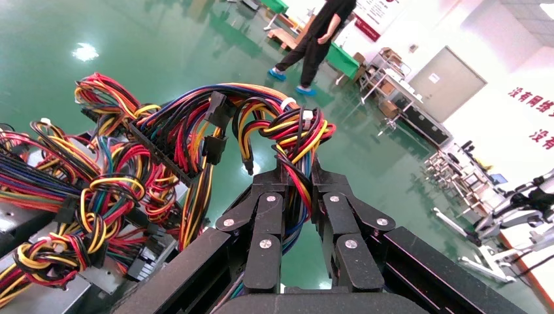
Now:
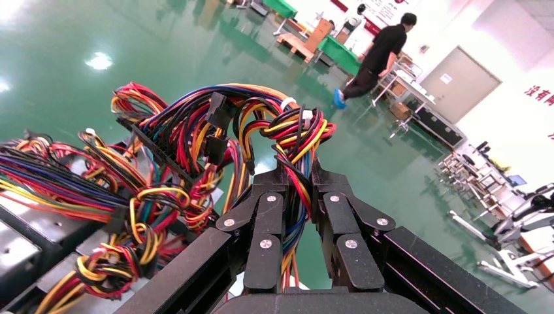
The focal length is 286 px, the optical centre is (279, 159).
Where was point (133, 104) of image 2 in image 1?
[98, 95]
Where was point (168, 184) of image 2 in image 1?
[122, 174]
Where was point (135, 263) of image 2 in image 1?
[82, 252]
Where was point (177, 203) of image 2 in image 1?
[131, 194]
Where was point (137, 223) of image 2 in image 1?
[88, 213]
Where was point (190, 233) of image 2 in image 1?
[152, 225]
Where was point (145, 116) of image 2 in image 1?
[110, 107]
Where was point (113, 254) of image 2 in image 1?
[59, 243]
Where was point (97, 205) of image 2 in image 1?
[47, 194]
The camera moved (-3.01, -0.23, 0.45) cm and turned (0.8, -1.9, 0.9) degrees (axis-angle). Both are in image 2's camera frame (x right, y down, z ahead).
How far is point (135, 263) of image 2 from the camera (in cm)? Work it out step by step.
Match in image 1: (82, 252)
Lens distortion: small
Corrected for the turn = (82, 252) rotated by (-0.8, 1.9, -0.9) degrees = (96, 257)
Disparity in x = 96 - 135 = -39 px
Pixels from centre = 96 - 279 = -183 px
Depth = (focal length * move right - pixels from centre * move ahead) / disparity = (286 * (-3.01) - (-183) * 0.45) / (-39) = (-860.86 - (-82.35)) / (-39) = -778.51 / (-39) = 20.0 cm
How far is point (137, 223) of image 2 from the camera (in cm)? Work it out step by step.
Match in image 1: (88, 213)
Lens distortion: small
Corrected for the turn = (88, 213) rotated by (-0.8, 1.9, -0.9) degrees = (102, 219)
Disparity in x = 102 - 137 = -35 px
Pixels from centre = 102 - 279 = -177 px
Depth = (focal length * move right - pixels from centre * move ahead) / disparity = (286 * (-3.01) - (-177) * 0.45) / (-35) = (-860.86 - (-79.65)) / (-35) = -781.21 / (-35) = 22.3 cm
